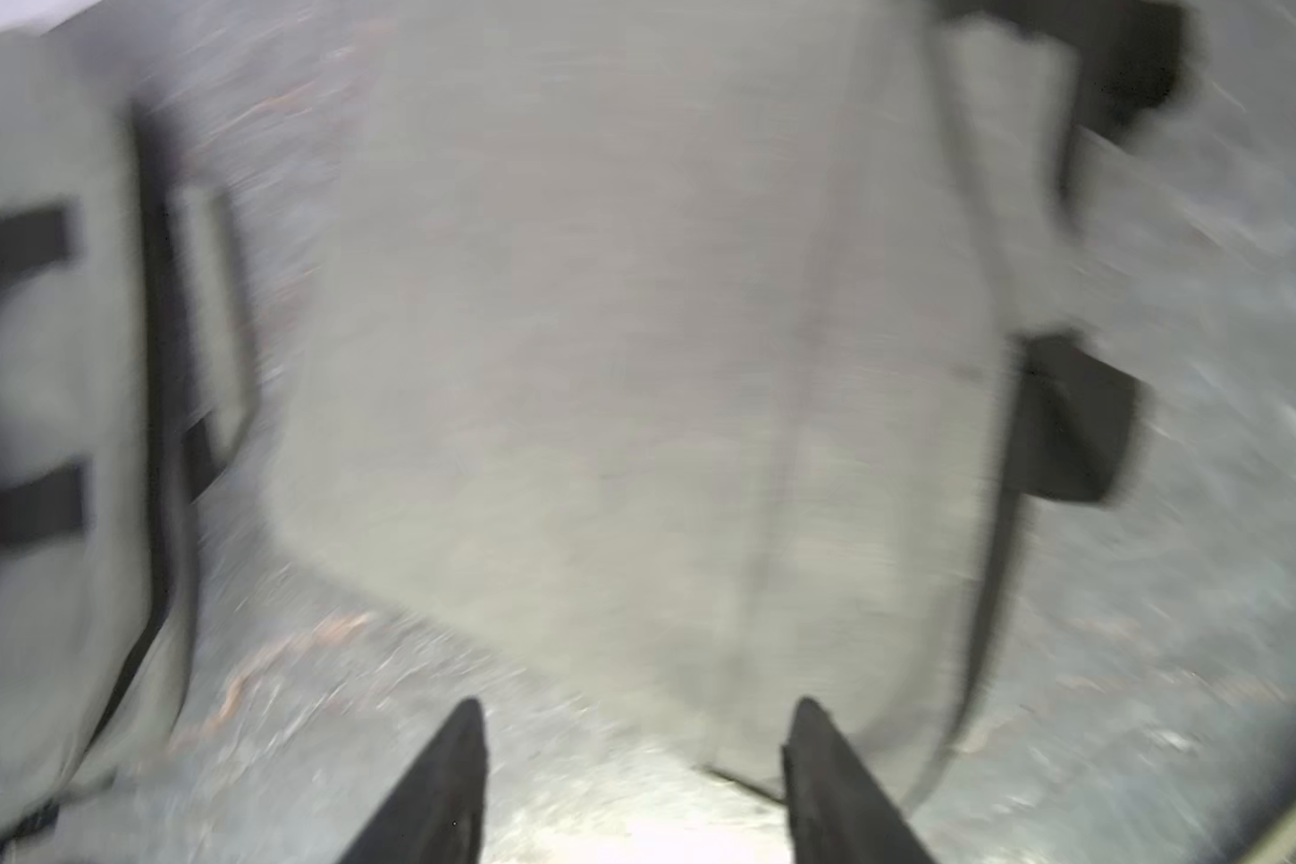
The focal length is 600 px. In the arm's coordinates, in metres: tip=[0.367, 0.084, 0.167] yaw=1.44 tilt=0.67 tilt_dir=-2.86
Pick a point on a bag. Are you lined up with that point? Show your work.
Bag: at (10, 372)
Going straight down, the gripper lands at: (724, 623)
Offset right in the picture ≈ -0.380 m
Offset up in the picture ≈ 0.098 m
Picture right, in the arm's axes = (cos(yaw), sin(yaw)) = (cos(1.44), sin(1.44)) = (0.130, 0.991)
Picture up, in the arm's axes = (-sin(yaw), cos(yaw)) = (-0.991, 0.130)
Move = offset right * picture right + offset up * picture up = -0.380 * (0.130, 0.991) + 0.098 * (-0.991, 0.130) = (-0.147, -0.364) m
Goal = tip + move = (0.367, 0.084) + (-0.147, -0.364) = (0.220, -0.280) m
Length of the move = sqrt((-0.147)^2 + (-0.364)^2) = 0.393 m
Lined up (within 0.02 m)? 0.393 >= 0.02, so no
